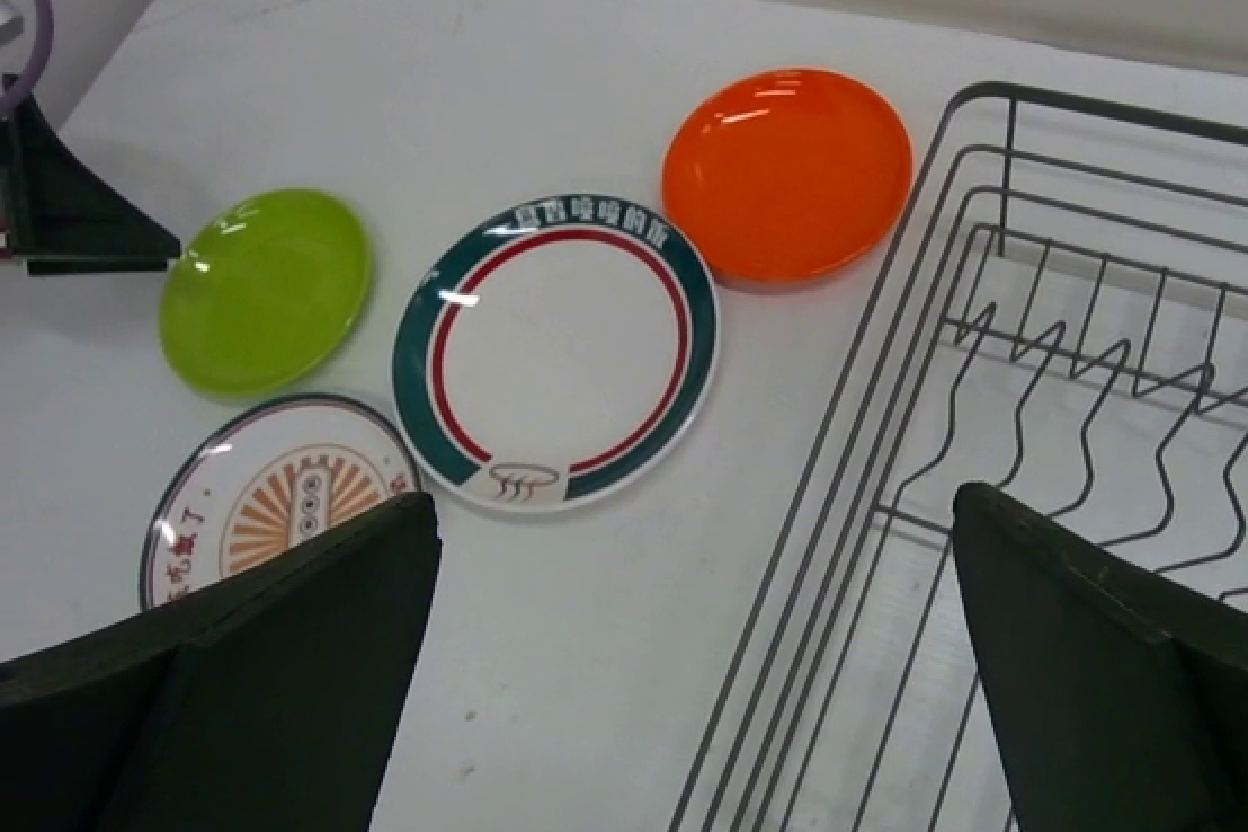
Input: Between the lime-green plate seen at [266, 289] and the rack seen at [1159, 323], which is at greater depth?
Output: The lime-green plate
